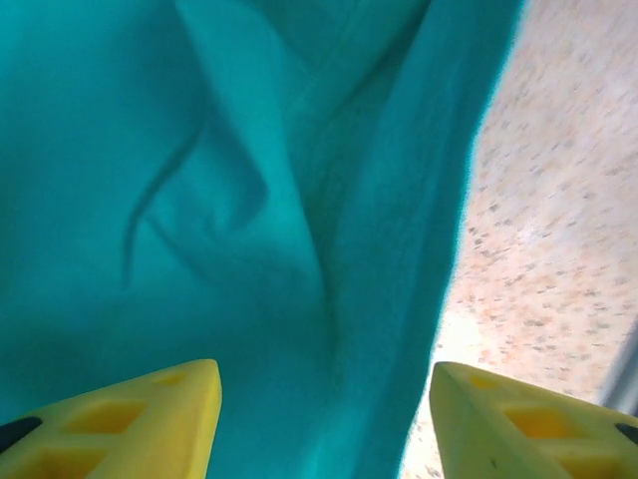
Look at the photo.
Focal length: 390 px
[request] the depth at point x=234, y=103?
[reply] It's about 0.177 m away.
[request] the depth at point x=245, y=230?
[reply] It's about 0.164 m away.
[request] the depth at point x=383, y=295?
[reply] It's about 0.162 m away.
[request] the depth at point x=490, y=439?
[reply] It's about 0.063 m away.
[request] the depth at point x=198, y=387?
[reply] It's about 0.078 m away.
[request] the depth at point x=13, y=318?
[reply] It's about 0.145 m away.
